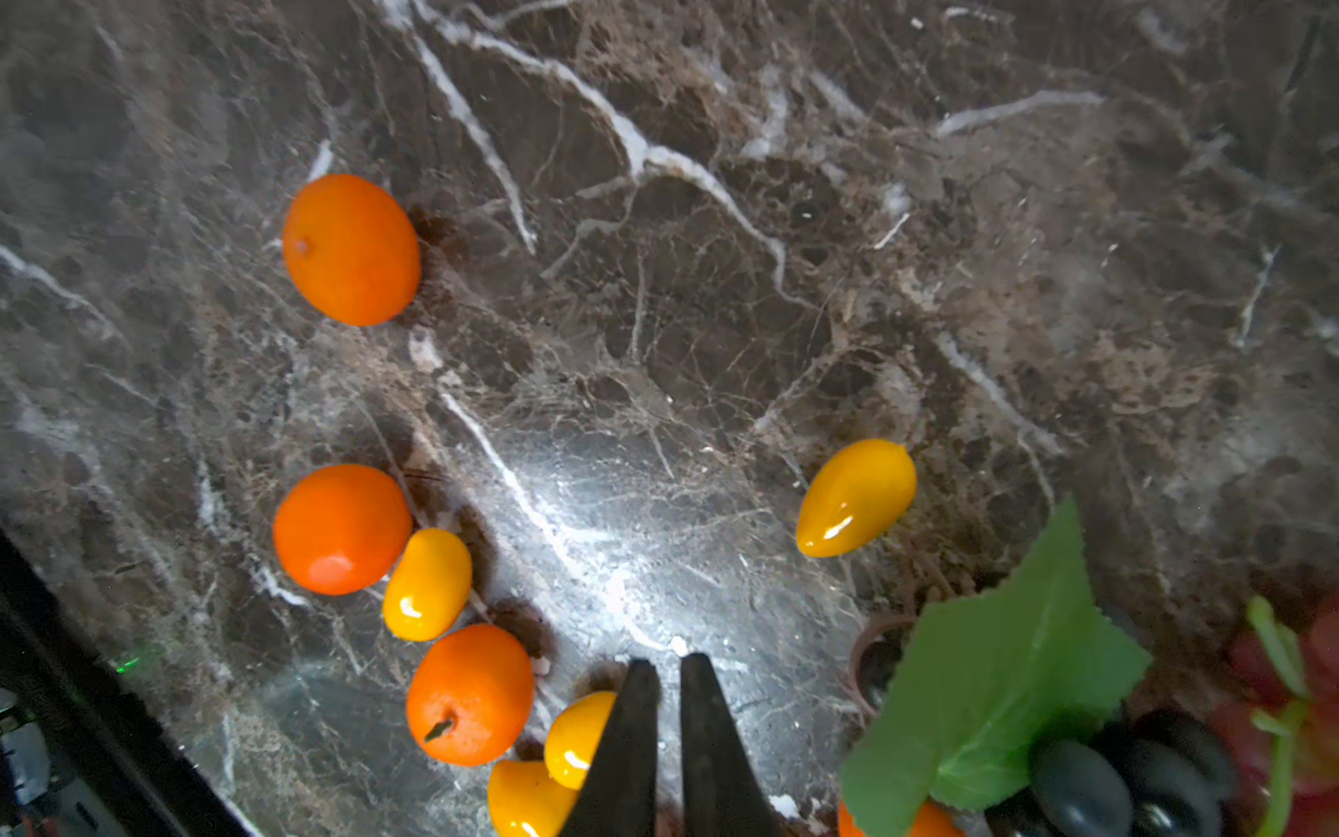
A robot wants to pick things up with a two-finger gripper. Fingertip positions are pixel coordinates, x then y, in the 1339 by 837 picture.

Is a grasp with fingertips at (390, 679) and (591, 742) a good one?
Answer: Yes

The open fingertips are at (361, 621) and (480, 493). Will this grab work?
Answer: Yes

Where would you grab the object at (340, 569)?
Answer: [[395, 646], [517, 534]]

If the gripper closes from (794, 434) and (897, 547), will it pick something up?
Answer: Yes

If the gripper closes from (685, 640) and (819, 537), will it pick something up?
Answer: No

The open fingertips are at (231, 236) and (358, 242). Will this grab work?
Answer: No

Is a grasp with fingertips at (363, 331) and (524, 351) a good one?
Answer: No

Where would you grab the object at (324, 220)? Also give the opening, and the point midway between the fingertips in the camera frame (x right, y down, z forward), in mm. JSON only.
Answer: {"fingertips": [[367, 372], [386, 136]], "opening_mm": 77, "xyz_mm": [-105, -52, 167]}

